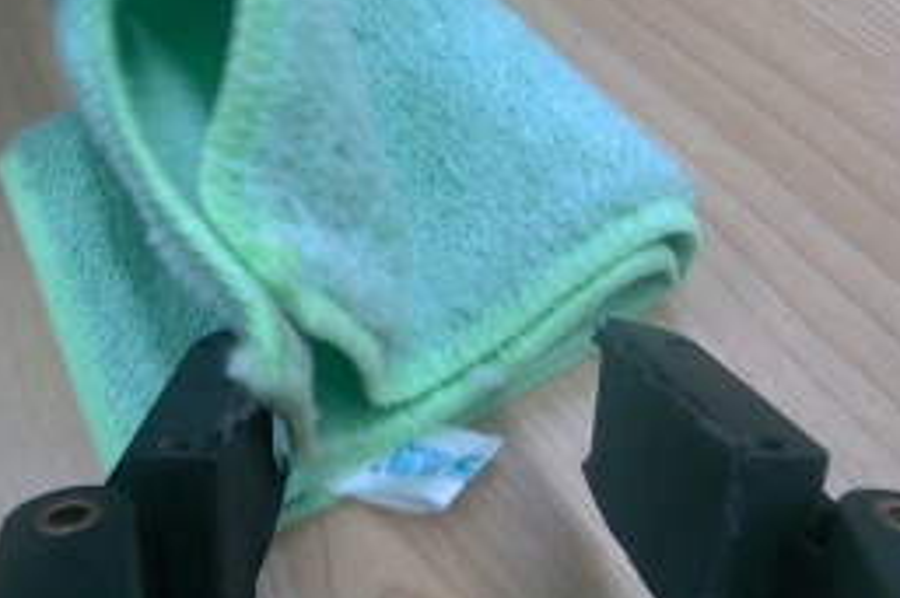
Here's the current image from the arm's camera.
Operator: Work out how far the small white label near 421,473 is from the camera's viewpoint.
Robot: It's about 0.139 metres away.
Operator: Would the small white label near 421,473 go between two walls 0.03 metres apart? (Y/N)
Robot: Y
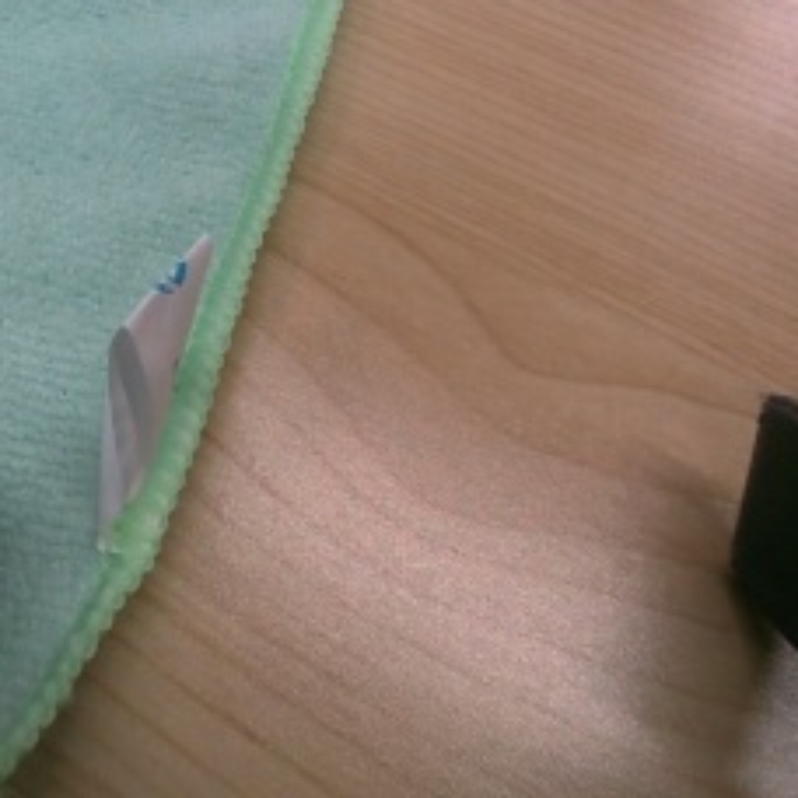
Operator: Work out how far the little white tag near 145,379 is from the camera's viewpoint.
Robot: It's about 0.090 metres away.
